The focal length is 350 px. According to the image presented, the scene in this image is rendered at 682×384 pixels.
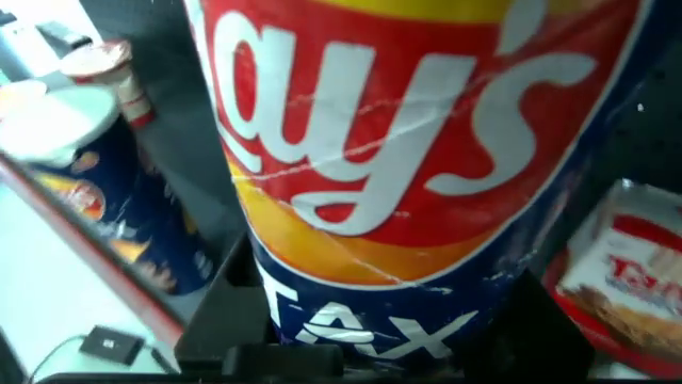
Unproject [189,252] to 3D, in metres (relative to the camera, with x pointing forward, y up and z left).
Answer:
(0.306, -0.053, 0.129)

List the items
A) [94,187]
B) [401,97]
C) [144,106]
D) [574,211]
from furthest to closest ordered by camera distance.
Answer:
[144,106], [574,211], [94,187], [401,97]

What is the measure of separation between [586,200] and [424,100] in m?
0.323

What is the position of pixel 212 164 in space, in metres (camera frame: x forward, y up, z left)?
(0.493, 0.037, 0.175)

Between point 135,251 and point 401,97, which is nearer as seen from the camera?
point 401,97

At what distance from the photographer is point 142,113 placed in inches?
22.33

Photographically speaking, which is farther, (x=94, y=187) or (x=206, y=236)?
(x=206, y=236)

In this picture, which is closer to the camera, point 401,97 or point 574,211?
point 401,97

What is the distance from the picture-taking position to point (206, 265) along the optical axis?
1.115ft

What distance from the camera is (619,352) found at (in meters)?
0.259

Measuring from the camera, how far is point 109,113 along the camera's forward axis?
0.215m

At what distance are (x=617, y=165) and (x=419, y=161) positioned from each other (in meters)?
0.295

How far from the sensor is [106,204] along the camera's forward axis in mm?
228

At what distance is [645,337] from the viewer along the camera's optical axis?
0.238 meters

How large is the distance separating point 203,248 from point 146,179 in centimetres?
10.9

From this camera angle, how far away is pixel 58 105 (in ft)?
0.724

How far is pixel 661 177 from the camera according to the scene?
0.249m

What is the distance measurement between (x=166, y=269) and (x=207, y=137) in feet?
0.952

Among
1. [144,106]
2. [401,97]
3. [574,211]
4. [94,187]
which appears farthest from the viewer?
[144,106]

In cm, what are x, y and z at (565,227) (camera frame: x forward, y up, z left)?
(32.0, -3.3, -20.7)

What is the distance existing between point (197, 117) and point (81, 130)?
0.390 meters

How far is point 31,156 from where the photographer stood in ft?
0.633

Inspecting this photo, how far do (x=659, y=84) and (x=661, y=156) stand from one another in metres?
0.053
